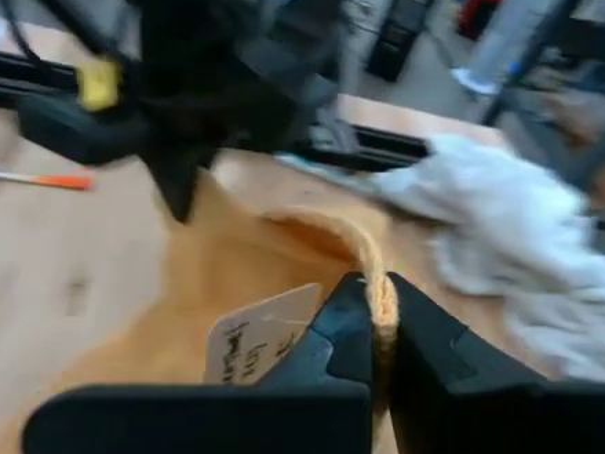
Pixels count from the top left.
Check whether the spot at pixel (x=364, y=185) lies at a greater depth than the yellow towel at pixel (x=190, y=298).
yes
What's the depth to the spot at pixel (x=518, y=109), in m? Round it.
1.73 meters
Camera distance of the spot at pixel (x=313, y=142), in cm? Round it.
54 centimeters
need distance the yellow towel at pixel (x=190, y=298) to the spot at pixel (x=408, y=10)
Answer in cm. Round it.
234 centimeters
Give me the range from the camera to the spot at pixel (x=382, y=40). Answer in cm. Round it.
241 centimeters
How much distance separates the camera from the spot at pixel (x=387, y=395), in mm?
84 millimeters
